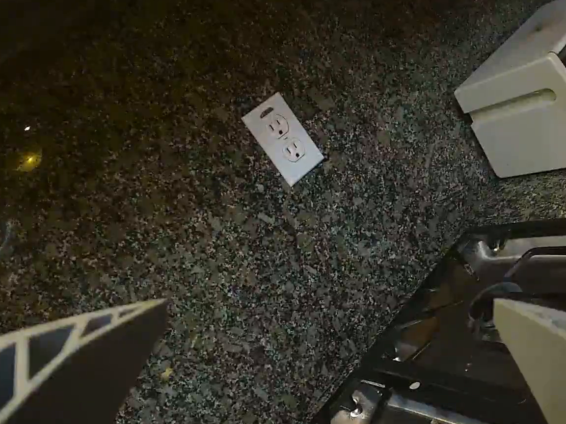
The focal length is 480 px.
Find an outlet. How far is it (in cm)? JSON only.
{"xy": [275, 127], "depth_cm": 64.2}
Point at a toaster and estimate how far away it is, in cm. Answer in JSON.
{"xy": [550, 100], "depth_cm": 68.7}
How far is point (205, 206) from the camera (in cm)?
58.1
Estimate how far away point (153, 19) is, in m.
0.57
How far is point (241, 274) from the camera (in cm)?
59.4
